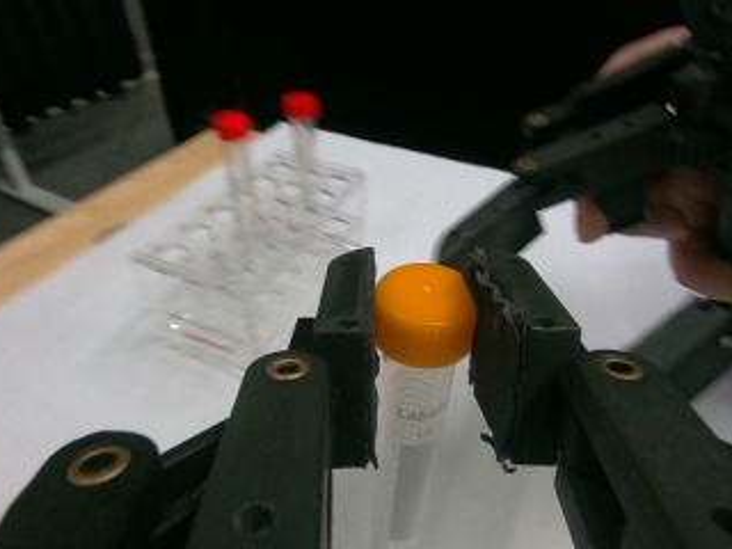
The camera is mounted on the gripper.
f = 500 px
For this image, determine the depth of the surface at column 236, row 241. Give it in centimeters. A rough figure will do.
31 centimeters
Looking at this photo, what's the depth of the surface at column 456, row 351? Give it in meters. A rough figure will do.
0.09 meters
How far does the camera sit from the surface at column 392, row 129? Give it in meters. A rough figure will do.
1.18 meters
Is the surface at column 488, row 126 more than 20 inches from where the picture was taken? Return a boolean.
true
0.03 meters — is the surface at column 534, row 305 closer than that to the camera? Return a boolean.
false
